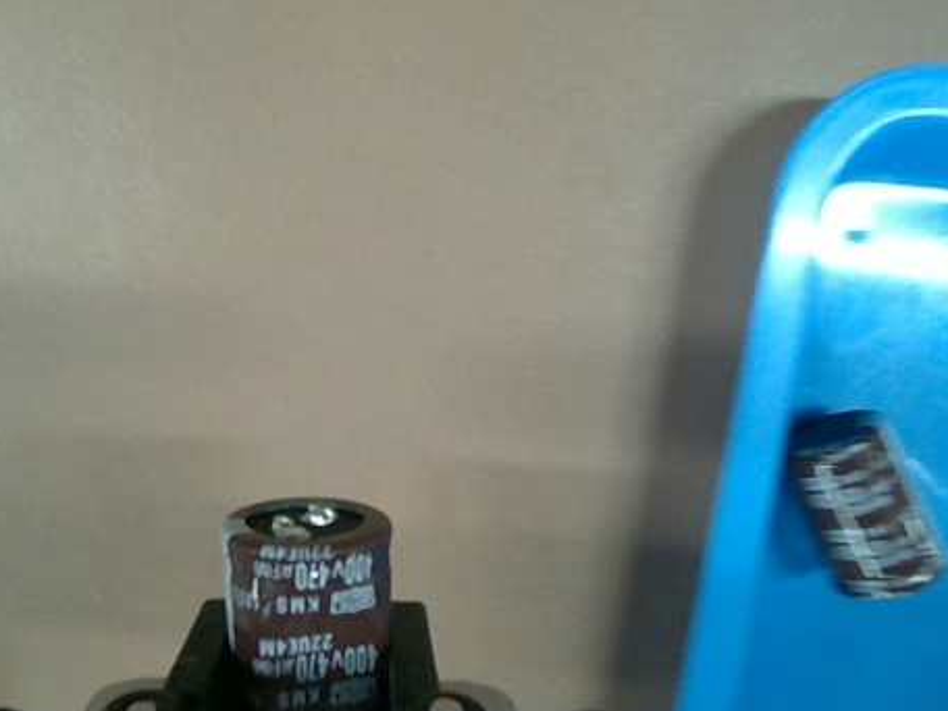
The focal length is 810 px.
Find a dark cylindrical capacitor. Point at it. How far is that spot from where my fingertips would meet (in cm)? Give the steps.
Where the fingertips would meet: pixel (311, 675), depth ≈ 16.4 cm
Dark cylindrical capacitor: pixel (880, 539), depth ≈ 21.6 cm
Ahead = object depth - fingertip depth = 21.6 - 16.4 = 5.2 cm
Right of the fingertips ≈ 15.0 cm
Down from the fingertips ≈ -1.7 cm
Distance = √(ahead² + right² + down²) = √(5.2² + 15.0² + (-1.7)²) = 16.0 cm
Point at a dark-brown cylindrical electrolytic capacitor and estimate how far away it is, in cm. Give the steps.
Location: (306, 558)
Opposite edges: (250, 679), (385, 679)
Apparent size = 385 - 250 = 135 px
Actual size ≈ 2.2 cm
Depth = focal length × actual size / apparent size = 810 × 2.2 / 135 = 13.2 cm
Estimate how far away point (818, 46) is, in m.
0.23
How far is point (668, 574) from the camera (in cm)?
25.1
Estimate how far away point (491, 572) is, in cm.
25.3
